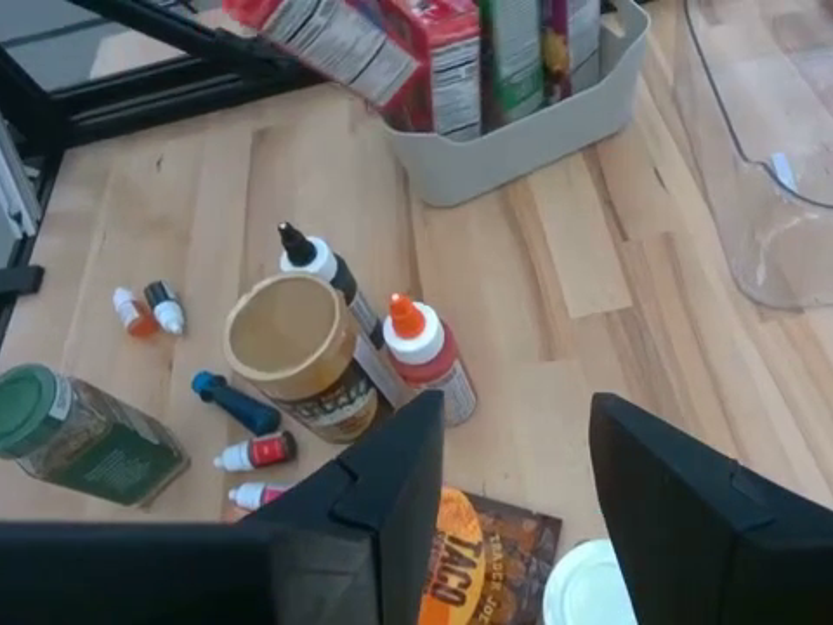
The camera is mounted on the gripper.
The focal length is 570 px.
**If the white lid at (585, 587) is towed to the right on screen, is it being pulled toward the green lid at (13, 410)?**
no

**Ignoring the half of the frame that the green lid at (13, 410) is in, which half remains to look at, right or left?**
right

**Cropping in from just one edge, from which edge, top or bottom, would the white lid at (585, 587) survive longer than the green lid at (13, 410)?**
top

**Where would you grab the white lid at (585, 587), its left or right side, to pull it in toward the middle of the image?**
left

